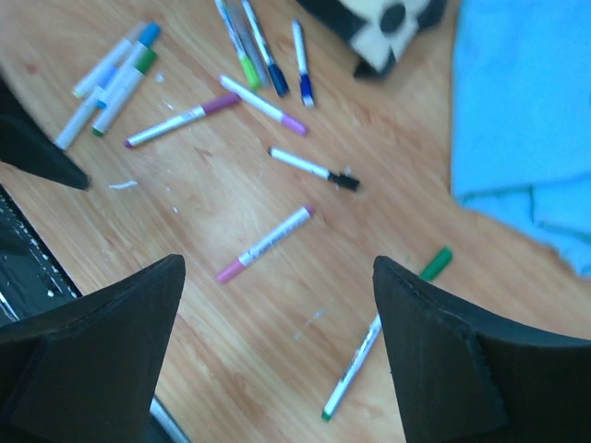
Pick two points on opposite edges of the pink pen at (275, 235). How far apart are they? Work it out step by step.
Physical size ≈ 12.4 cm
Edges: (219, 281), (312, 207)
Size in the image = sqrt((312 - 219)^2 + (281 - 207)^2) = 119 px
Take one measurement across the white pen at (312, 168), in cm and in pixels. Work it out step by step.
Physical size ≈ 10.4 cm
Edges: (268, 151), (358, 186)
Size in the image = sqrt((358 - 268)^2 + (186 - 151)^2) = 97 px
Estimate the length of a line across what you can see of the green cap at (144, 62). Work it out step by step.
Physical size ≈ 3.1 cm
Edges: (138, 71), (154, 51)
Size in the image = sqrt((154 - 138)^2 + (71 - 51)^2) = 26 px
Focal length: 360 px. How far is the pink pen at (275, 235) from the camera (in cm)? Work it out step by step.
Distance = focal length * physical size / size in the image = 360 * 12.4 / 119 = 37.5 cm
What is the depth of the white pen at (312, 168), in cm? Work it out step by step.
Distance = focal length * physical size / size in the image = 360 * 10.4 / 97 = 38.6 cm
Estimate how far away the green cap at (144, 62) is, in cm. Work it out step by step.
Distance = focal length * physical size / size in the image = 360 * 3.1 / 26 = 42.9 cm
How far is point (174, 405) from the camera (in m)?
0.359
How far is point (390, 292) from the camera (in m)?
0.127
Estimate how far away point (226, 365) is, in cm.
36.2
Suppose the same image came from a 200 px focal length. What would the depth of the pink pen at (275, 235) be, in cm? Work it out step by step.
Distance = focal length * physical size / size in the image = 200 * 12.4 / 119 = 20.8 cm
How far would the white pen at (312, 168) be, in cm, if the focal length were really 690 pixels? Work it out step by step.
Distance = focal length * physical size / size in the image = 690 * 10.4 / 97 = 74.0 cm
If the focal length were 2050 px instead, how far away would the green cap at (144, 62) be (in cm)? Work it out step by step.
Distance = focal length * physical size / size in the image = 2050 * 3.1 / 26 = 244.4 cm
